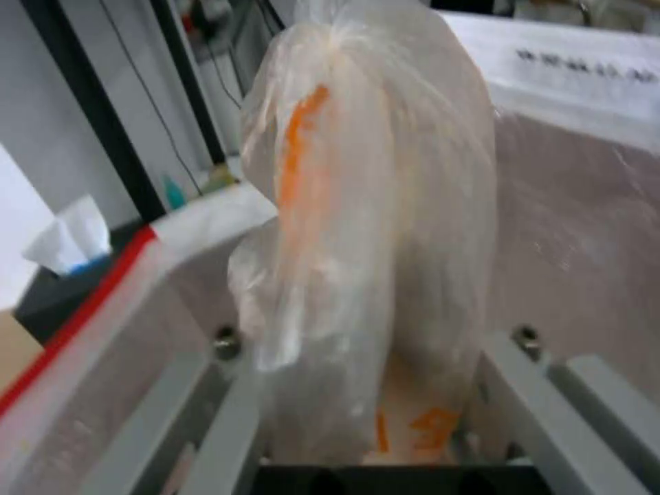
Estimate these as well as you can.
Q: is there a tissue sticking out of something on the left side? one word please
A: yes
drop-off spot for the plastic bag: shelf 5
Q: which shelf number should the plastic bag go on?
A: it should go on shelf 5.
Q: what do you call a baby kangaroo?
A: a joey
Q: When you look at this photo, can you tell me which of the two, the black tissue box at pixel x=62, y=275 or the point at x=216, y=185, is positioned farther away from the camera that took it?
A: The point at x=216, y=185.
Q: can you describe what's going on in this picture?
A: a gripper is around a cloudy plastic bag with orange markings, which fills the middle of the view. behind it there's a clear plastic-looking surface with a white band along the top, and a red strip runs along the left. further back are dark poles, cables and a dark box with a white tissue poking out.
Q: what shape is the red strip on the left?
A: long, thin and straight
